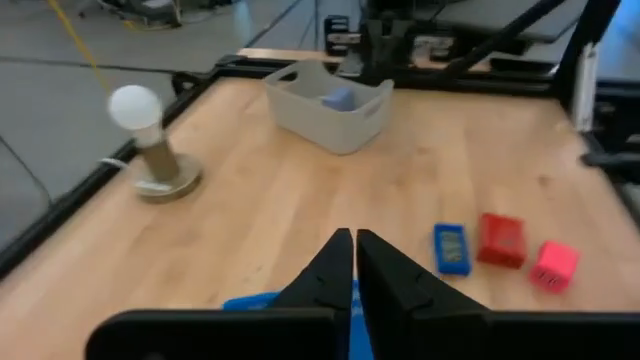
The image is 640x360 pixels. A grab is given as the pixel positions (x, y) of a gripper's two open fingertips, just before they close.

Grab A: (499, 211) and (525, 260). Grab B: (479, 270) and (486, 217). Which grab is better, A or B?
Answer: B

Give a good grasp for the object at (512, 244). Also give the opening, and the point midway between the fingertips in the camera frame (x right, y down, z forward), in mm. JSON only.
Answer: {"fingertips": [[461, 253], [531, 243]], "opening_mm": 88, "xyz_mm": [202, 75, 374]}

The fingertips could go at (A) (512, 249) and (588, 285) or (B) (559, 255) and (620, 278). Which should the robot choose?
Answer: A

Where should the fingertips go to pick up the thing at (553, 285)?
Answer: [[527, 244], [574, 308]]

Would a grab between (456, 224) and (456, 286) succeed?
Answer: Yes

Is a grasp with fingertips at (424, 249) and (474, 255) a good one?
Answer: No

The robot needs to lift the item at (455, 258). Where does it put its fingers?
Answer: [[415, 265], [489, 280]]

